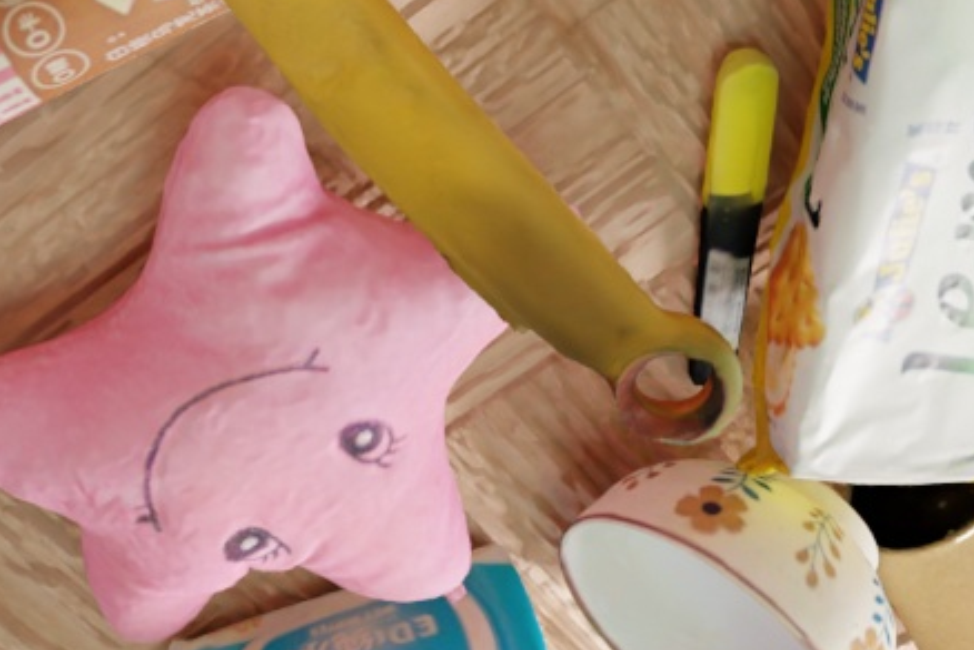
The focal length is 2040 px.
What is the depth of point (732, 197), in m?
0.610
